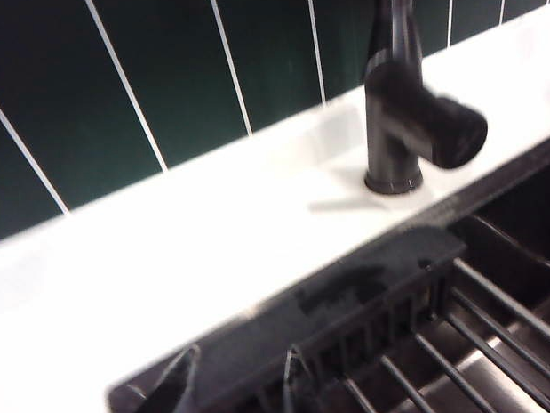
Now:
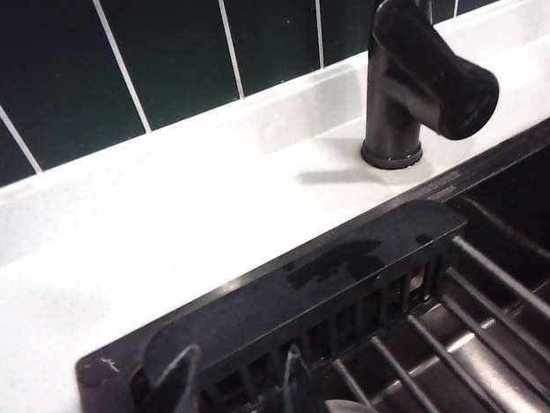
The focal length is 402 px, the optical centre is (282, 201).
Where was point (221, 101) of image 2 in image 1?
[231, 138]
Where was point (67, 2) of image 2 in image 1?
[91, 62]
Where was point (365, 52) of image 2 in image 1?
[363, 89]
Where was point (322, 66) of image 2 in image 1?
[324, 103]
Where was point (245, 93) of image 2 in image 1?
[253, 130]
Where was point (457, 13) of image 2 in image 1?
[450, 43]
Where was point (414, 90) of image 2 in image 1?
[409, 125]
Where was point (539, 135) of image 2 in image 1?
[534, 158]
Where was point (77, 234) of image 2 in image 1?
[102, 268]
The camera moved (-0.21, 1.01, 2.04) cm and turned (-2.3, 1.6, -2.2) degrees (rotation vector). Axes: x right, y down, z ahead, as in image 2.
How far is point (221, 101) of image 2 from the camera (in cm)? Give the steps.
Match in image 1: (231, 138)
Lens distortion: small
With the camera's turn undone = (231, 138) rotated by (2.3, -1.6, 2.2) degrees = (222, 119)
Parallax in y = 119 − 101 = 18 px
Pixels from centre = 119 − 201 = -82 px
Depth = (focal length × move down − pixels from centre × move ahead) / parallax = (402 × 1.01 − (-82) × 2.04) / 18 = (406.02 − (-167.28)) / 18 = 573.3 / 18 = 31.8 cm
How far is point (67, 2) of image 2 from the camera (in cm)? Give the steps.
Match in image 1: (91, 62)
Lens distortion: small
With the camera's turn undone = (91, 62) rotated by (2.3, -1.6, 2.2) degrees = (80, 34)
Parallax in y = 34 − 2 = 32 px
Pixels from centre = 34 − 201 = -167 px
Depth = (focal length × move down − pixels from centre × move ahead) / parallax = (402 × 1.01 − (-167) × 2.04) / 32 = (406.02 − (-340.68)) / 32 = 746.7 / 32 = 23.3 cm
